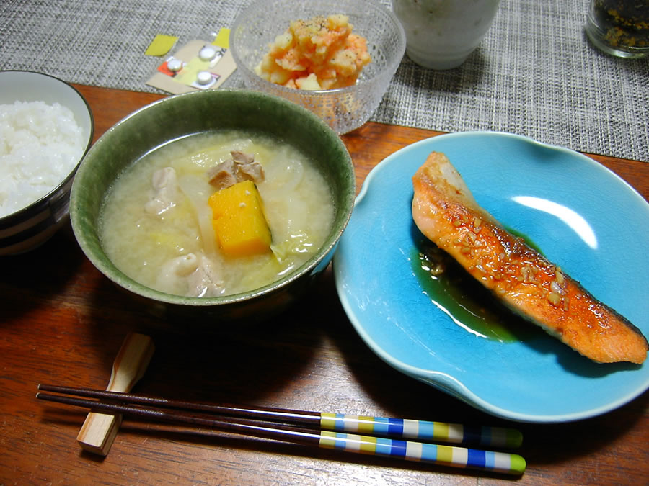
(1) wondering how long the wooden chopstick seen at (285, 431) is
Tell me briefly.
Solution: The longest visible dimension of the wooden chopstick seen at (285, 431) is 22.0 centimetres.
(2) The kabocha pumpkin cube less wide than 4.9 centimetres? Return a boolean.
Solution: true
